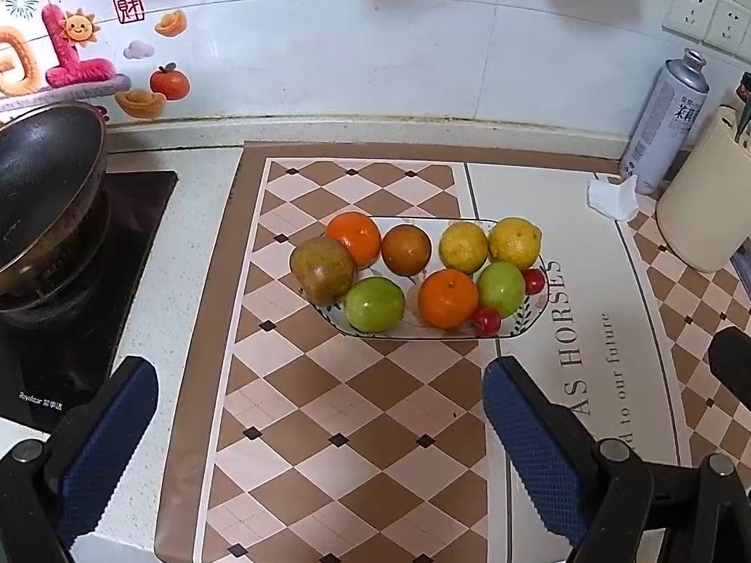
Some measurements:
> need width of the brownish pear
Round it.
5 centimetres
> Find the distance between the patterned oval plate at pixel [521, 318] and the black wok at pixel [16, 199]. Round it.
68 centimetres
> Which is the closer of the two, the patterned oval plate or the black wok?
the patterned oval plate
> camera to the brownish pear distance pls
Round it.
40 centimetres
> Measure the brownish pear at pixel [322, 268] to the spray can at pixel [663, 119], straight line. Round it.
53 centimetres
